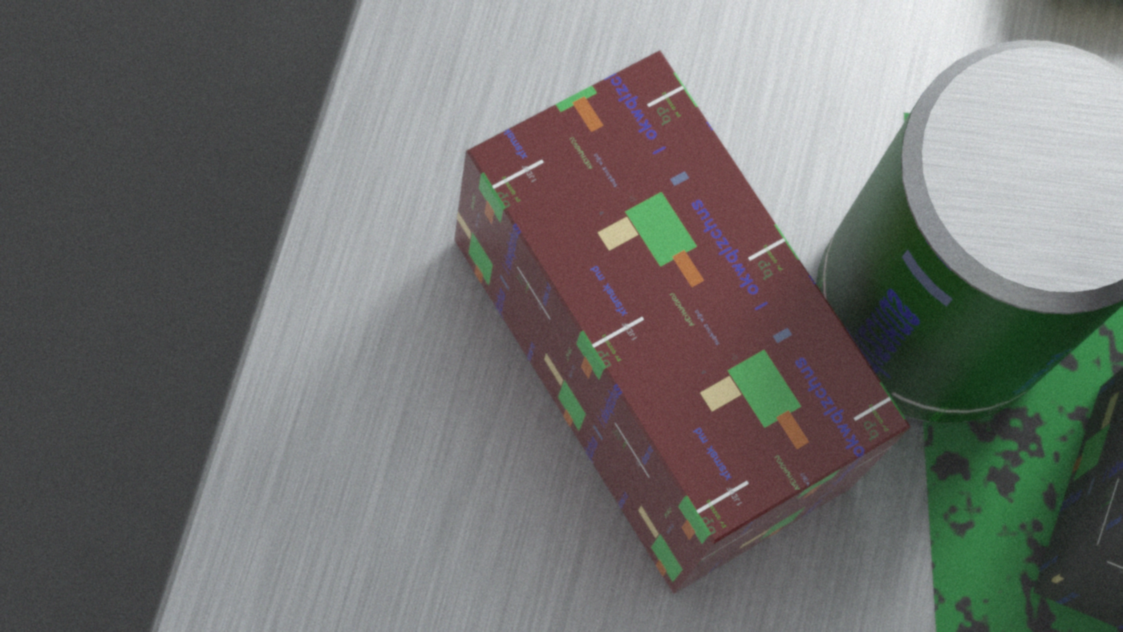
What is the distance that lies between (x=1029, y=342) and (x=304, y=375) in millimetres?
205

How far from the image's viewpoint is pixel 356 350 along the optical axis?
0.588m

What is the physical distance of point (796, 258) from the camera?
21.09 inches

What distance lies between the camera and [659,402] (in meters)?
0.519

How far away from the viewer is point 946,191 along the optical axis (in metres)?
0.500

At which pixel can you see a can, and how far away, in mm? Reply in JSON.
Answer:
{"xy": [987, 231], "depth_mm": 498}

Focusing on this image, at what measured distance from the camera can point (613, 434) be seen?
54.5 cm

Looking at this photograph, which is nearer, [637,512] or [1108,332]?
[637,512]

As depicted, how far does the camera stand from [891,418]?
0.524m

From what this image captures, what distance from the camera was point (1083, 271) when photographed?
0.497m

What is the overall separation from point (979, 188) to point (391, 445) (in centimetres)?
18.5

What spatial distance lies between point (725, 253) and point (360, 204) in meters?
0.125

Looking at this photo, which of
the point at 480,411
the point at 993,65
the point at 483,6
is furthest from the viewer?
the point at 483,6

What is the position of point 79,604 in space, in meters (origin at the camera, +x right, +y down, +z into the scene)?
(-0.315, 0.188, 1.323)

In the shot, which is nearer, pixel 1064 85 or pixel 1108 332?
pixel 1064 85

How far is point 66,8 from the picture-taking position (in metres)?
1.456

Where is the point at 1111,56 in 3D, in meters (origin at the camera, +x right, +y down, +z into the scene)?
(0.174, -0.082, 0.643)

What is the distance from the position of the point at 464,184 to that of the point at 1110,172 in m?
0.172
